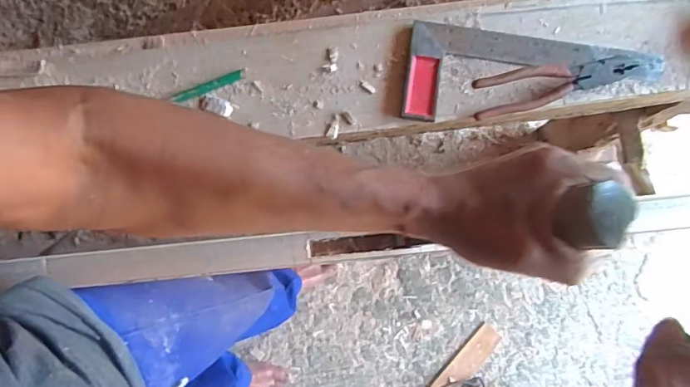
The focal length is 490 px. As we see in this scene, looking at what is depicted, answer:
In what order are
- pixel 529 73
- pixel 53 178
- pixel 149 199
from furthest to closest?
pixel 529 73, pixel 149 199, pixel 53 178

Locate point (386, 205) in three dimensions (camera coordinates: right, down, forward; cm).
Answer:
(2.6, 0.8, 31.0)

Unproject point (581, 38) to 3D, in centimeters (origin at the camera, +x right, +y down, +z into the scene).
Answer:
(28.7, -18.8, 59.4)

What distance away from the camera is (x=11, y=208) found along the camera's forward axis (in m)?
0.241

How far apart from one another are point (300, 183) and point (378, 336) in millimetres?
989

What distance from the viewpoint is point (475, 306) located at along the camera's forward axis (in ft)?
4.011

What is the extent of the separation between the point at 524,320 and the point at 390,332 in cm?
33.4

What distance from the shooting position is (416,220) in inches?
12.50

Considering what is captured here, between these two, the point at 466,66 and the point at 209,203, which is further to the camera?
the point at 466,66

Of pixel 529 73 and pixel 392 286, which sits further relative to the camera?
pixel 392 286

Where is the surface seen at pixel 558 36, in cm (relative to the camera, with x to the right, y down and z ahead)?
(26.0, -19.1, 59.5)

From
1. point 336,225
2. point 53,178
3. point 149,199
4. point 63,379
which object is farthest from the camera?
point 63,379

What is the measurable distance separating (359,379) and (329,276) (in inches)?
10.17

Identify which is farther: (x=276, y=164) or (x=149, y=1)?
(x=149, y=1)

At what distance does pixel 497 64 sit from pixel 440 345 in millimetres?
816

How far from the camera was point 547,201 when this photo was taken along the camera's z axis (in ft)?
0.926

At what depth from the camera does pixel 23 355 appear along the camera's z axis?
359 mm

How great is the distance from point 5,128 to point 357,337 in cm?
107.8

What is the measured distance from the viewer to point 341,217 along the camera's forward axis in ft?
1.040

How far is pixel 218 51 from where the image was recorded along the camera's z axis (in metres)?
0.601

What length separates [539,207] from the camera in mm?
283

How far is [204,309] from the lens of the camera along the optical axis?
0.651m

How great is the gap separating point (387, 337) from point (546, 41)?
0.834 metres
